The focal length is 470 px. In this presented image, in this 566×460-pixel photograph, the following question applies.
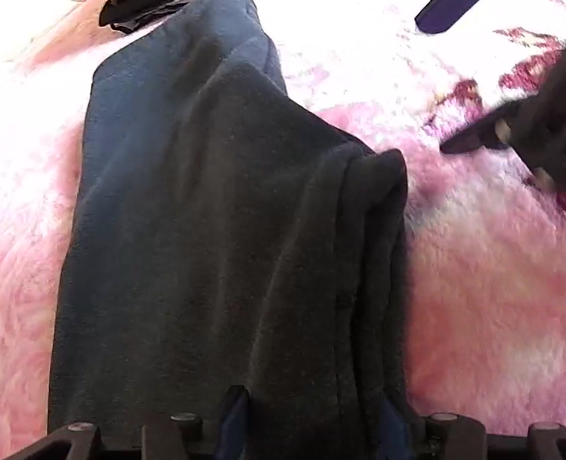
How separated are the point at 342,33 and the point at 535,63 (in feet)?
0.50

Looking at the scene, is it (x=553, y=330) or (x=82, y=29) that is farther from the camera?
(x=82, y=29)

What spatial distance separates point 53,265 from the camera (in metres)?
0.33

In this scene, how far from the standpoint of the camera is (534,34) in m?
0.26

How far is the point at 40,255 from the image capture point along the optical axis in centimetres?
35.1

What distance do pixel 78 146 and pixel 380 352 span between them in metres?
0.38

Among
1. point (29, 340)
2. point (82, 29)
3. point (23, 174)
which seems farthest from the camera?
point (82, 29)

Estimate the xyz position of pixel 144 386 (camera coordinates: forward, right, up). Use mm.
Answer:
(220, -71, -76)

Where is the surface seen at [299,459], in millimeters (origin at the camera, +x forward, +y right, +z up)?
(152, 5, -80)

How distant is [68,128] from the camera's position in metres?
0.48

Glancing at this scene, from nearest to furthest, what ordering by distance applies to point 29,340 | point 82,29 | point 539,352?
point 539,352
point 29,340
point 82,29

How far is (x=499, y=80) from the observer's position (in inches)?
9.67

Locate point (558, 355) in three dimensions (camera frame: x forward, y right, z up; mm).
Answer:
(152, 105, -45)

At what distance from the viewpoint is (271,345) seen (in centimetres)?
17.4

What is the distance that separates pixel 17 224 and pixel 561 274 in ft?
1.47

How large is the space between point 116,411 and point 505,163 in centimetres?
23.3

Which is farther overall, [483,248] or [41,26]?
[41,26]

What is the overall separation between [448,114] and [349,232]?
0.11 metres

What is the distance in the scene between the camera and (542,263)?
0.18m

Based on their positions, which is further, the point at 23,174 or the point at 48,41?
the point at 48,41

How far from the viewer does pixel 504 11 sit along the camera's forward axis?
0.28 metres

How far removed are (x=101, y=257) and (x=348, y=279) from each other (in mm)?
172

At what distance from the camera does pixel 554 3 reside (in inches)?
10.64
